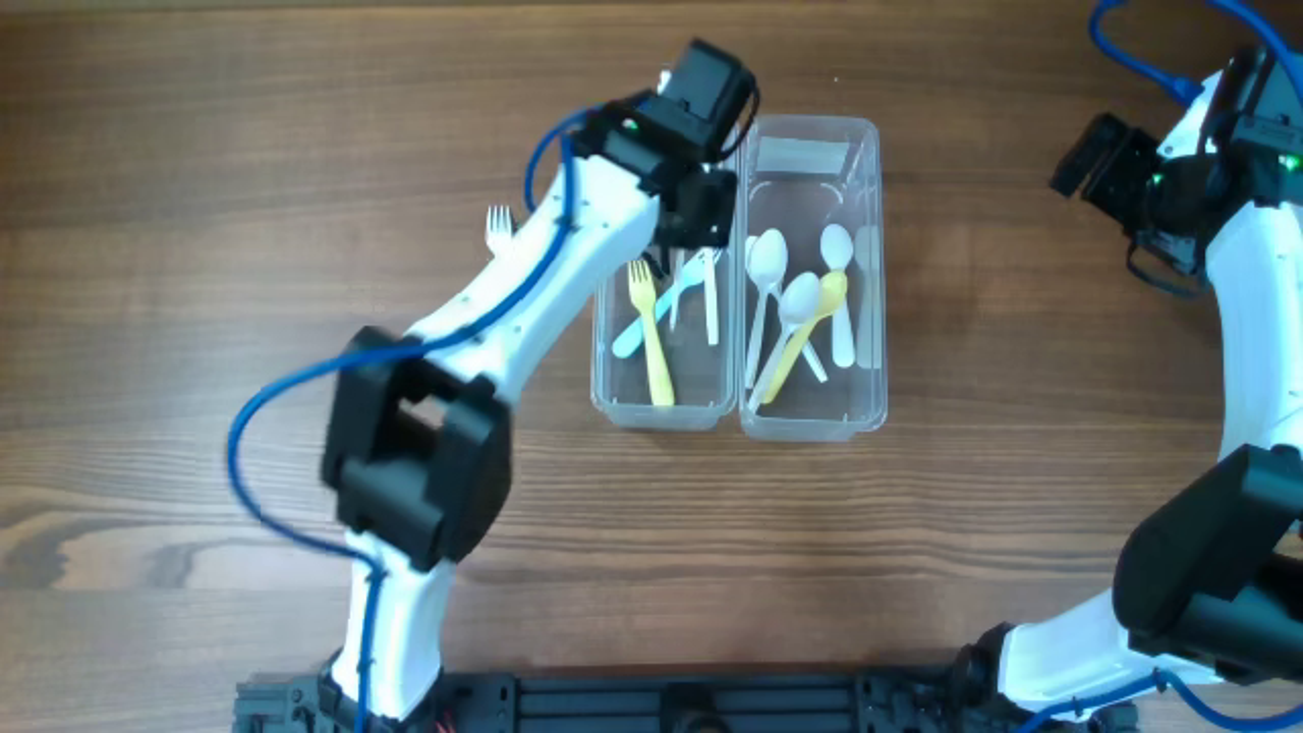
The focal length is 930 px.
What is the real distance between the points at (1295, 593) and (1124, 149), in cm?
38.1
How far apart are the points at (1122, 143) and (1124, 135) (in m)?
0.010
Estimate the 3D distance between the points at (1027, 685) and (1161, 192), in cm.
36.6
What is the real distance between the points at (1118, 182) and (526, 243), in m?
0.477
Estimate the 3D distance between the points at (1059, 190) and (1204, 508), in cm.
37.1
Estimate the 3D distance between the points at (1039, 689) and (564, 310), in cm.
41.4
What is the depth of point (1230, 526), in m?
0.430
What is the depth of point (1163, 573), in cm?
46.6
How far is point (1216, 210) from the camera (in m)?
0.564
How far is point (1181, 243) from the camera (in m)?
0.725
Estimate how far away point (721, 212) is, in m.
0.754
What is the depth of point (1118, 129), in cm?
72.9
